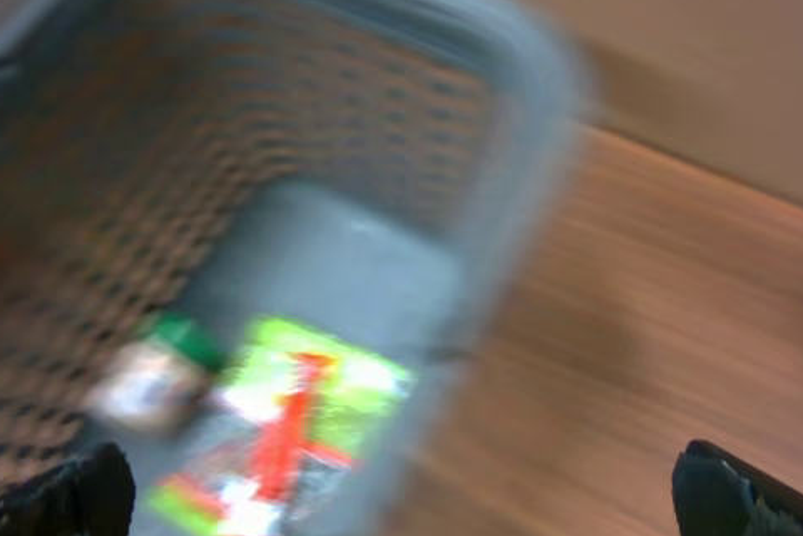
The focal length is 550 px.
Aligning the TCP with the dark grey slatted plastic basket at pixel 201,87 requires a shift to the left.
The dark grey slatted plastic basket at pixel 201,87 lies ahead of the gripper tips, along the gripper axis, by 0.337 m.
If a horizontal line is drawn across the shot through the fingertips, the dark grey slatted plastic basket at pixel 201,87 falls above it.
